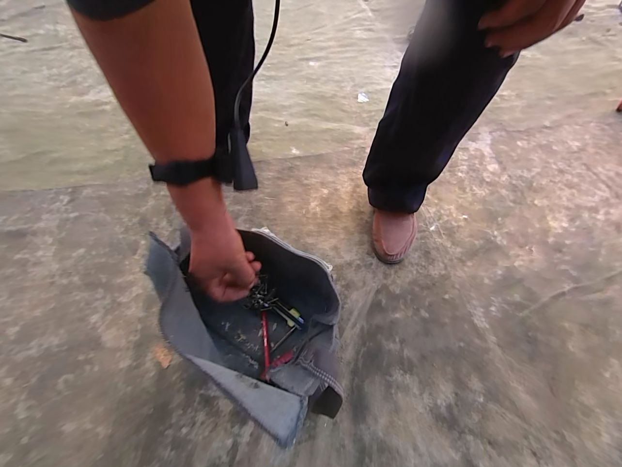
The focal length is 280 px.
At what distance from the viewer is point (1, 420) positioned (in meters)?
0.456

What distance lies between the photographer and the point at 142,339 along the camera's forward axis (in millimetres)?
530

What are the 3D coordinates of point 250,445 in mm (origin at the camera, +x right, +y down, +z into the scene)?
(-95, 336, 442)

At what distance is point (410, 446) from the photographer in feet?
1.453

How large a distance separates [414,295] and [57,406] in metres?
0.660

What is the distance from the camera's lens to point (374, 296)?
0.566m

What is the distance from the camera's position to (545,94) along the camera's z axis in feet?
3.137

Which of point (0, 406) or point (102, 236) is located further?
point (102, 236)

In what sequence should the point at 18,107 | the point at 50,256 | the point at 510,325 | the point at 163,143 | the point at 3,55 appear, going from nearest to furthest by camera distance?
1. the point at 163,143
2. the point at 510,325
3. the point at 50,256
4. the point at 18,107
5. the point at 3,55

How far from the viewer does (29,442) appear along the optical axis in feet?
1.456

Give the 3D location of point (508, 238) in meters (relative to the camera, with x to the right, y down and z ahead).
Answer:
(0.456, 0.012, 0.645)

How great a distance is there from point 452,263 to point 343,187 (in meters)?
0.322

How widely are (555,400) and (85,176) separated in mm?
1131

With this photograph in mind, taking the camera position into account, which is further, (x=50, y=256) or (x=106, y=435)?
(x=50, y=256)

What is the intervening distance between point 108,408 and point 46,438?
91 millimetres

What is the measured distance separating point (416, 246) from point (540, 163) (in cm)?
49.3

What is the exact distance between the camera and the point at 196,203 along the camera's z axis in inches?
12.43

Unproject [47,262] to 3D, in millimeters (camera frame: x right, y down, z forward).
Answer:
(-577, 63, 612)

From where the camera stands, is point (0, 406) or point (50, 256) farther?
point (50, 256)

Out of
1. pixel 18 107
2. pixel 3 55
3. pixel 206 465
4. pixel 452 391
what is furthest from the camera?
pixel 3 55

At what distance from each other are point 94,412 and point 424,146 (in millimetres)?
693

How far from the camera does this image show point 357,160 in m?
0.796

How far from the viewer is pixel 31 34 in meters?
1.130
